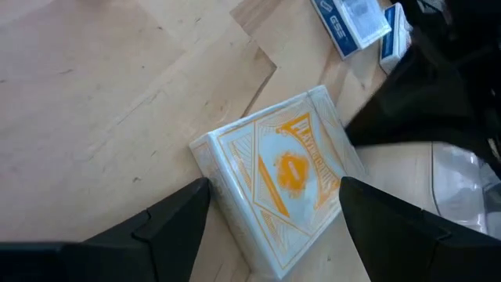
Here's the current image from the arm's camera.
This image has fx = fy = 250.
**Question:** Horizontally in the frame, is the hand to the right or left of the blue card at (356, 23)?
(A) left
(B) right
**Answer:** (A)

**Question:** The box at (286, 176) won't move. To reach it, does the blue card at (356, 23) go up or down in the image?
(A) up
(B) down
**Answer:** (B)

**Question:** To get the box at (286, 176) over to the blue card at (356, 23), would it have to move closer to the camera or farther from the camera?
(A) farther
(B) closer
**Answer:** (A)

